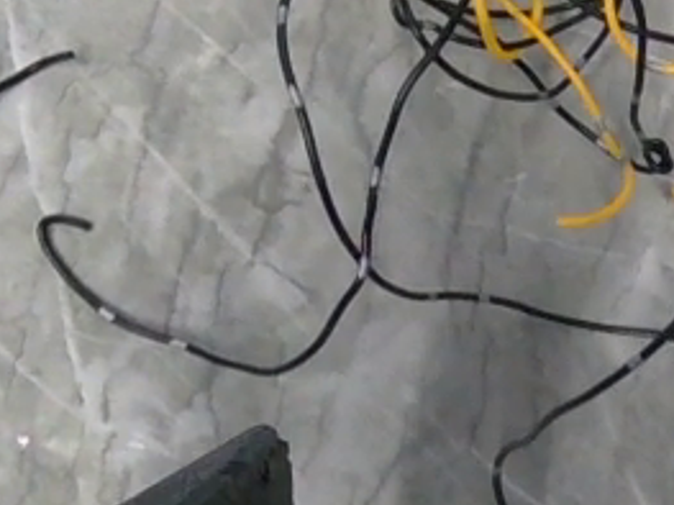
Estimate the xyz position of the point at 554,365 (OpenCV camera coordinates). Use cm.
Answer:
(4.2, 2.1, 20.7)

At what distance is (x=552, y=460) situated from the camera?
0.670ft

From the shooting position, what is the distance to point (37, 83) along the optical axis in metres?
0.21

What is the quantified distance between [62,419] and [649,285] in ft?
0.36

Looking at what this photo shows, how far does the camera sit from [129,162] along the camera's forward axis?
0.685 feet

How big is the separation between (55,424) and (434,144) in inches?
3.28

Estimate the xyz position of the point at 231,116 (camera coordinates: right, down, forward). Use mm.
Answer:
(-18, -24, 211)

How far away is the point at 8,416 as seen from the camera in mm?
201

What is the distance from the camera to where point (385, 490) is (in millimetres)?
202

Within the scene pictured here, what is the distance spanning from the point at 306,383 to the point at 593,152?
0.232 feet

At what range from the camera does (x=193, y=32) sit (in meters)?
0.21

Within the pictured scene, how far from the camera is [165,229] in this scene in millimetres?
207

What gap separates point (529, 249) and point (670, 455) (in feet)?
0.16

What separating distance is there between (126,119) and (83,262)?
2.7cm

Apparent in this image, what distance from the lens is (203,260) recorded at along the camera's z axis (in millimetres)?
207

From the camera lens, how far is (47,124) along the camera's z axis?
0.21m

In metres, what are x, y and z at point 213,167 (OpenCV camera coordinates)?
(-0.021, -0.015, 0.209)
